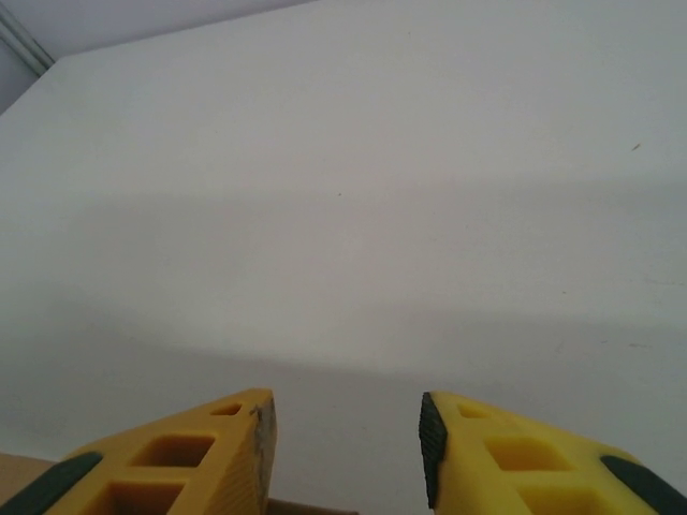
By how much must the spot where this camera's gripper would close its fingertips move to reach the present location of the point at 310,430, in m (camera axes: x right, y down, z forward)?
(-0.018, 0.047, 0.106)

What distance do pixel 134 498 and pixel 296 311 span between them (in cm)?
18.2

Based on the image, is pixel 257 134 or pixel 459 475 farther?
pixel 257 134

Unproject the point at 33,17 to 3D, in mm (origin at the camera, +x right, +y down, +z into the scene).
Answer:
(-455, -349, 607)

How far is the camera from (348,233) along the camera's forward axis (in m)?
0.263

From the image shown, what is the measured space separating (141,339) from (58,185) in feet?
0.862

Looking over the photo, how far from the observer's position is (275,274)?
264mm

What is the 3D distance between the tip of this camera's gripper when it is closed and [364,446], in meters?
0.106

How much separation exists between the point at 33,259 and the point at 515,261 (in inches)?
15.36

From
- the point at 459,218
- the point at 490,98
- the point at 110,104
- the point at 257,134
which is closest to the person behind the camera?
the point at 459,218

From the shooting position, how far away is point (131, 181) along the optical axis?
385 millimetres

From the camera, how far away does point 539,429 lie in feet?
0.237

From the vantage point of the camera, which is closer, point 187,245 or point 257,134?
point 187,245

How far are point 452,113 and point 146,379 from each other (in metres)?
0.266

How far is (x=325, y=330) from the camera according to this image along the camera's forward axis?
0.749 ft

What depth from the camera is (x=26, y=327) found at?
0.312 meters

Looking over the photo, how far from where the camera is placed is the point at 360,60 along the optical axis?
37.8cm

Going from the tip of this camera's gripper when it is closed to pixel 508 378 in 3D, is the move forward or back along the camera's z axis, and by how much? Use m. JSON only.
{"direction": "forward", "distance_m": 0.091}

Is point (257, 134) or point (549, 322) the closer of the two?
point (549, 322)

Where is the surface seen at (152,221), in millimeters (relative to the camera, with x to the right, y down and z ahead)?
(-156, -29, 338)

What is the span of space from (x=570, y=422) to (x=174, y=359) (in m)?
0.210

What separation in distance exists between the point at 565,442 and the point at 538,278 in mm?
152

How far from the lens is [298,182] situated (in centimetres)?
30.7

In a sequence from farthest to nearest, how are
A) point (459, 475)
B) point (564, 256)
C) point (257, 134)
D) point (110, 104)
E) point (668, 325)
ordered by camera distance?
point (110, 104) > point (257, 134) > point (564, 256) > point (668, 325) > point (459, 475)

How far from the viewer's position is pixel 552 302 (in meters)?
0.198

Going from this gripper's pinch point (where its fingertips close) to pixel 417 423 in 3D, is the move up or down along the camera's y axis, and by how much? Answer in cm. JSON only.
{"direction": "down", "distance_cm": 3.8}

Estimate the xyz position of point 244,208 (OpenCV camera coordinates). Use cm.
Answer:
(-7.5, -3.6, 31.0)
